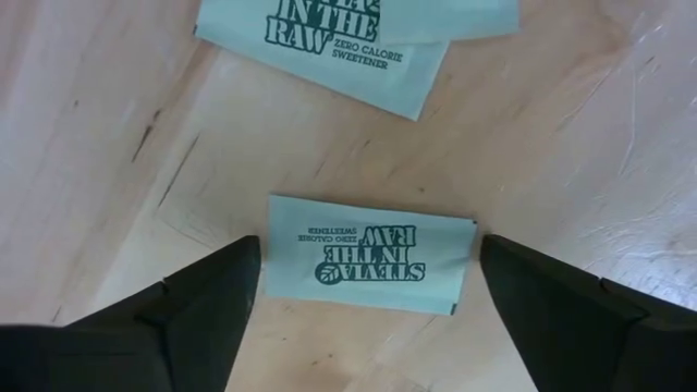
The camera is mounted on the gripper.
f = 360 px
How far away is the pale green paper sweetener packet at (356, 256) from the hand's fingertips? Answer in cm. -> About 0.7 centimetres.
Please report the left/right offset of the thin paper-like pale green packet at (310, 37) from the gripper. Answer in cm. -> Probably 1.9 centimetres to the left.
